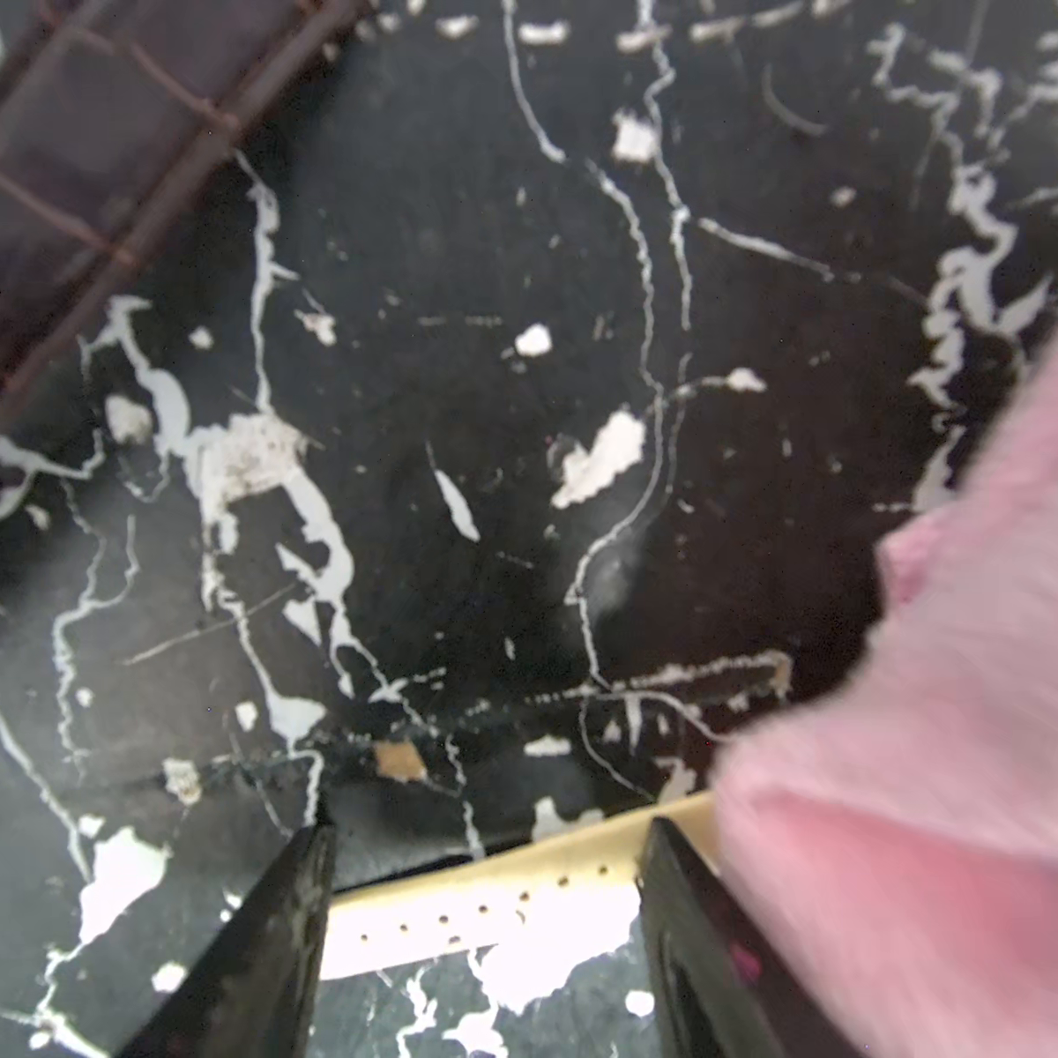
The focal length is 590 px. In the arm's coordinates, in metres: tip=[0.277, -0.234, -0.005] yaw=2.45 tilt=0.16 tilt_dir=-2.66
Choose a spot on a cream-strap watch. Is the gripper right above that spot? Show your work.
Cream-strap watch: pixel (483, 906)
Where the gripper would land: (492, 855)
Offset right in the image: about -0.001 m
Offset up in the image: about -0.008 m
Image right, in the arm's axes = (cos(yaw), sin(yaw)) = (cos(2.45), sin(2.45)) = (-0.770, 0.638)
Image up, in the arm's axes = (-sin(yaw), cos(yaw)) = (-0.638, -0.770)
Move = offset right * image right + offset up * image up = -0.001 * (-0.770, 0.638) + (-0.008) * (-0.638, -0.770) = (0.006, 0.006) m
Goal = tip + move = (0.277, -0.234) + (0.006, 0.006) = (0.283, -0.228) m
Length of the move = sqrt(0.006^2 + 0.006^2) = 0.008 m
Lined up (within 0.02 m)? 0.008 < 0.02, so yes
